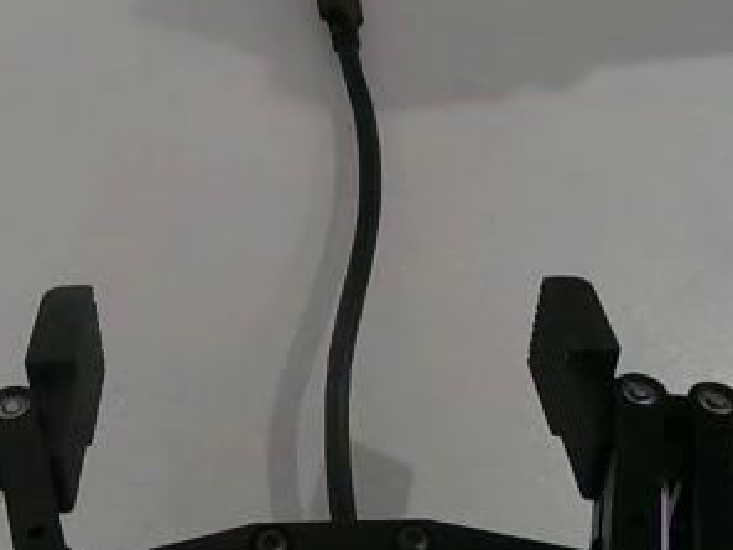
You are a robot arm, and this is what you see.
Between the spot at (679, 283) and the spot at (602, 414), the one more in the foreground is the spot at (602, 414).
The image puts the spot at (214, 422) at a depth of 223mm.
Taking depth into account, the spot at (679, 283) and the spot at (273, 372) are 101mm apart.
